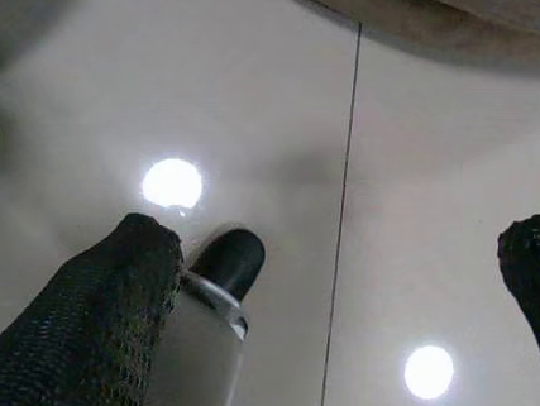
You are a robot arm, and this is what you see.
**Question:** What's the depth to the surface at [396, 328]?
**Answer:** About 62.5cm.

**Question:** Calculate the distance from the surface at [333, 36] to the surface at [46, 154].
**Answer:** About 35.1cm.

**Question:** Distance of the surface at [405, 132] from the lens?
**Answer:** About 60.8cm.

